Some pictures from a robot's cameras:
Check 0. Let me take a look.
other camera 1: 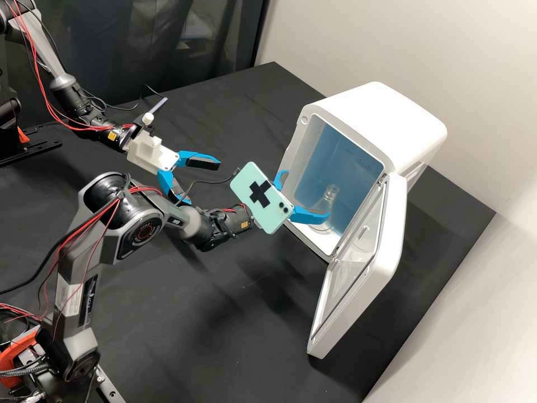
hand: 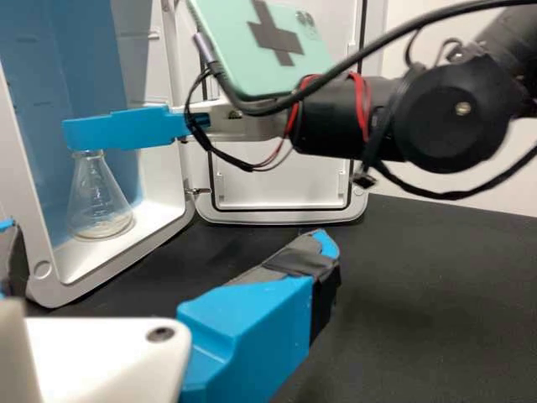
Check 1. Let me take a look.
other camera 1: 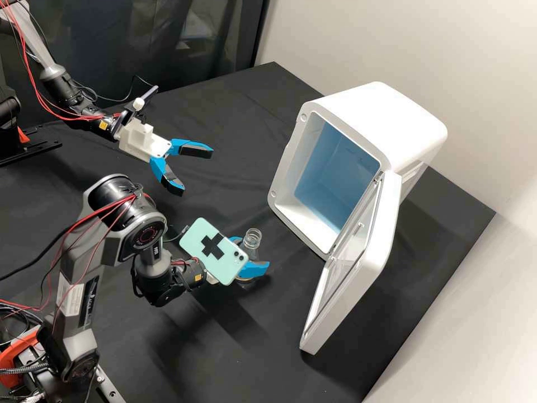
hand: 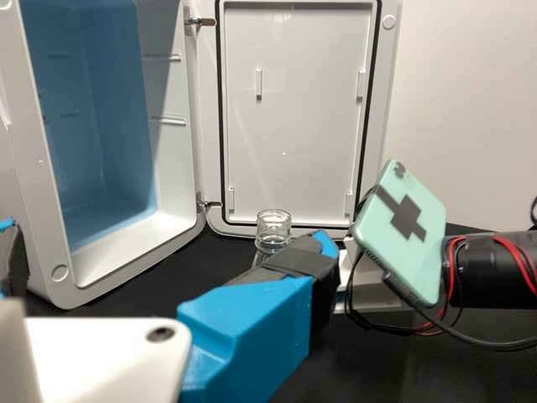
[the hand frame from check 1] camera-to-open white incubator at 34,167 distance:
36.3 centimeters
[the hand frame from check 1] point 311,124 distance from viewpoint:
52.5 centimeters
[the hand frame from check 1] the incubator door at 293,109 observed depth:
52.0 centimeters
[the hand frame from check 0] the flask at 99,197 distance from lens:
49.5 centimeters
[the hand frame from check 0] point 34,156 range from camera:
55.6 centimeters
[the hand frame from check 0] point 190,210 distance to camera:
56.9 centimeters
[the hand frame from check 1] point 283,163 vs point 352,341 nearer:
point 352,341
